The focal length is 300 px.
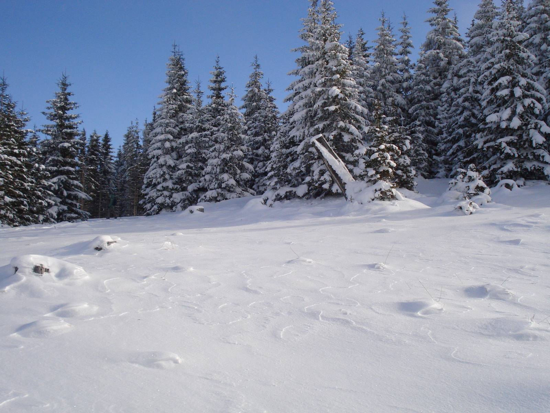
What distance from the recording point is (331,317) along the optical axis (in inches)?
108

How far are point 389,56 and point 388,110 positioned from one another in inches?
232

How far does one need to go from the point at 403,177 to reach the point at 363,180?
4.22 metres

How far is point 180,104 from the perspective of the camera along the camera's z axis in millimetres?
23531

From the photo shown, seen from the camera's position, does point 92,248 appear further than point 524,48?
No

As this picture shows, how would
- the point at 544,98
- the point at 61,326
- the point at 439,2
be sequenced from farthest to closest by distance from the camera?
the point at 439,2 → the point at 544,98 → the point at 61,326

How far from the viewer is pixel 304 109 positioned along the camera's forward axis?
1474 cm

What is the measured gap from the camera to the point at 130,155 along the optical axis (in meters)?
40.1

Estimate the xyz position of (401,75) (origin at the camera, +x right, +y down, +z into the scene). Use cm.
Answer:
(1046, -1077, 2452)

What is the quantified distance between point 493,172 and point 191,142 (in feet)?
63.7

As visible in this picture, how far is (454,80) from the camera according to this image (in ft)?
70.4

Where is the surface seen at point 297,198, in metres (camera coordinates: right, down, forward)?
(1.15, -0.43, 15.20)

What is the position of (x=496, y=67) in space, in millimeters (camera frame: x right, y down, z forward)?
(10579, -6633, 14195)

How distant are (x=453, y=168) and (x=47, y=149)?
29.5 metres

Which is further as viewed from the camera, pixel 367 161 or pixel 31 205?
pixel 31 205

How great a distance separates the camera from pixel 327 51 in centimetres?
1427

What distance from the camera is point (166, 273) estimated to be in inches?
157

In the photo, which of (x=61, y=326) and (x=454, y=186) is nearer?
(x=61, y=326)

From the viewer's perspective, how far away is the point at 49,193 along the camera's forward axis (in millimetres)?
20875

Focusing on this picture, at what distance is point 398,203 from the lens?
9.68 m

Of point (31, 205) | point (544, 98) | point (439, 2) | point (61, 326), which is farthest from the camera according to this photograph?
point (439, 2)

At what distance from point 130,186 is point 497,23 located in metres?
39.6

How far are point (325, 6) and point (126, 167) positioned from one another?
123 feet
